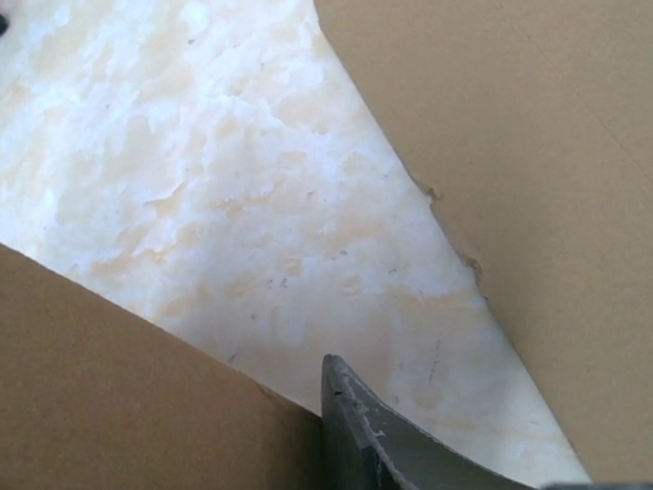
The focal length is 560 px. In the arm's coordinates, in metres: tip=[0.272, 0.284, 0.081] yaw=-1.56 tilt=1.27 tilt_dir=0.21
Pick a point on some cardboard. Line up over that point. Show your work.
Cardboard: at (598, 107)
Where the gripper would land: (363, 400)
Error right in the image ≈ 0.092 m
Error up in the image ≈ 0.088 m
Image right, in the arm's axes = (cos(yaw), sin(yaw)) = (cos(-1.56), sin(-1.56)) = (0.011, -1.000)
Image up, in the arm's axes = (-sin(yaw), cos(yaw)) = (1.000, 0.011)
Move = error right · image right + error up · image up = 0.092 · (0.011, -1.000) + 0.088 · (1.000, 0.011) = (0.089, -0.091) m
New position = tip + move = (0.272, 0.284) + (0.089, -0.091) = (0.361, 0.193) m
Distance to move = √(0.089² + (-0.091)²) = 0.127 m
Lined up before moving (within 0.02 m)? 0.127 ≥ 0.02, so no
